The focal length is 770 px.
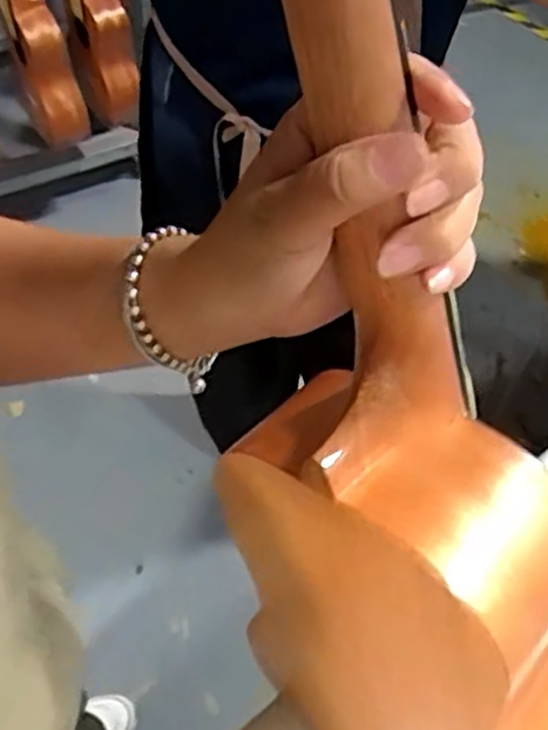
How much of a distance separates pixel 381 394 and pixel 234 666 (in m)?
1.066

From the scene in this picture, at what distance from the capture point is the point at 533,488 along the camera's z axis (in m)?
0.272

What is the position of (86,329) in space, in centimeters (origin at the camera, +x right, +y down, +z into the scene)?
(-7.5, -1.6, 32.7)

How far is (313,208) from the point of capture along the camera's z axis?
0.743 ft

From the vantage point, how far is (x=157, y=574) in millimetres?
1360

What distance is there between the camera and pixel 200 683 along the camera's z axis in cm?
122.7

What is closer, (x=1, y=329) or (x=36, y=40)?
(x=1, y=329)

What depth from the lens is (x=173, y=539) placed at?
1398 millimetres

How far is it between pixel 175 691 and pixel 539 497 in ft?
3.497

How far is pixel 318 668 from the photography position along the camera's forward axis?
1.296ft

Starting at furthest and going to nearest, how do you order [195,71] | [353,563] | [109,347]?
[195,71]
[109,347]
[353,563]

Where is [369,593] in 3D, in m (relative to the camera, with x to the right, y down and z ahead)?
(0.037, 0.084, 0.296)

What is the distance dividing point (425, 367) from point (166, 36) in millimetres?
648

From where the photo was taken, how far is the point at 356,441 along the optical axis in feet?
0.917

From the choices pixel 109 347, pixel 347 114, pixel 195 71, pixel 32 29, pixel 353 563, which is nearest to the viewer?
pixel 347 114

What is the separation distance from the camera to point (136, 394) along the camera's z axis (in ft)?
4.950

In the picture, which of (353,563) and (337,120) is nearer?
(337,120)

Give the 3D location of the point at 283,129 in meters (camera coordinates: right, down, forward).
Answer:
(0.003, -0.082, 0.263)

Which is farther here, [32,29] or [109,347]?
[32,29]

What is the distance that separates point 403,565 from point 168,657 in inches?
42.32

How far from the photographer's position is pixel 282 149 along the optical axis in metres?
0.266

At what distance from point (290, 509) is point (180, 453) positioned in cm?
117.2

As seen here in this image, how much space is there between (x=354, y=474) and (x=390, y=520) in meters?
0.021
